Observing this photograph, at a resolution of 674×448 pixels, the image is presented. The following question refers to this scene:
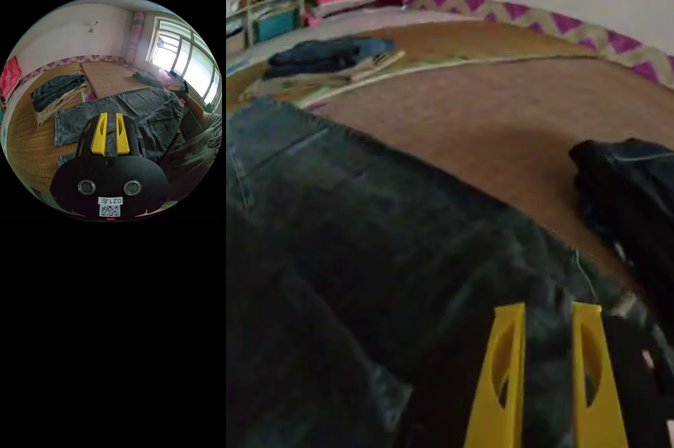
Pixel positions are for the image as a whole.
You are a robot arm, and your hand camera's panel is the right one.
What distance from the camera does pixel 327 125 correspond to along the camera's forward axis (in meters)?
0.62

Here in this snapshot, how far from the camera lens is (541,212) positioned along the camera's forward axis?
426 mm

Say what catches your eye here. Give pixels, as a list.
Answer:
- jeans [311,237]

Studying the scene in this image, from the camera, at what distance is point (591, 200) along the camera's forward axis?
425 millimetres

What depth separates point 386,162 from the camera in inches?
19.64

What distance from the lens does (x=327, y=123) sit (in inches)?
24.82
